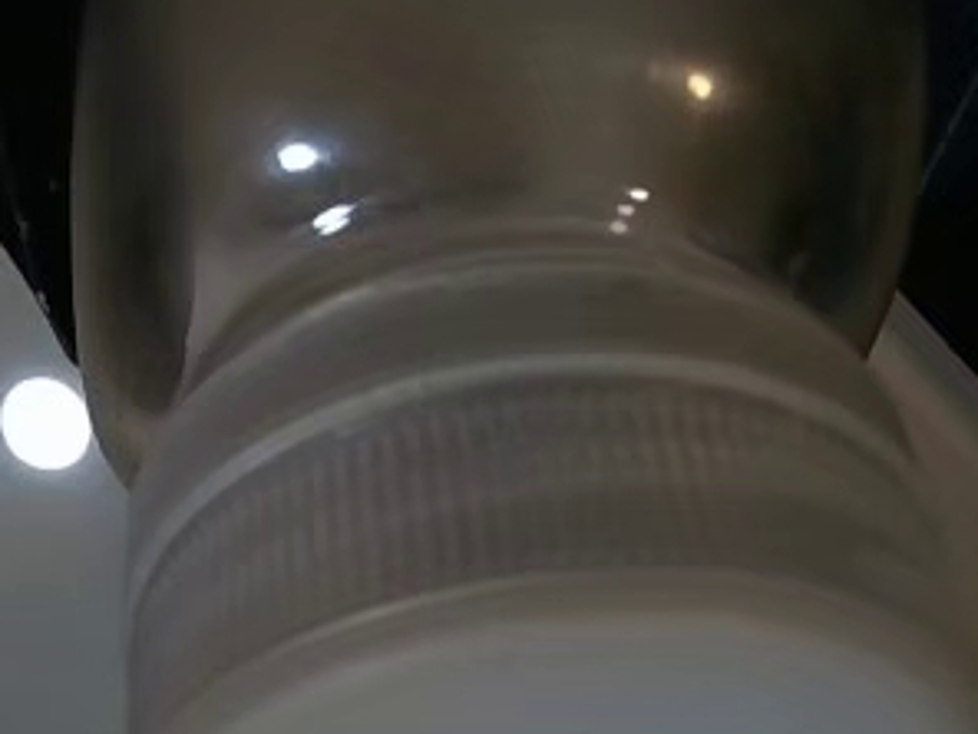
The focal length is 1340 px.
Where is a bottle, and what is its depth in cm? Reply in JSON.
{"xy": [500, 67], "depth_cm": 6.2}
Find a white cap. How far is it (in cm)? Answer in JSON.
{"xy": [553, 669], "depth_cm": 5.2}
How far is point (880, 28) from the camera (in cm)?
6.9
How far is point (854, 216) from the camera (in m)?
0.069
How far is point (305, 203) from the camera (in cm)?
6.3
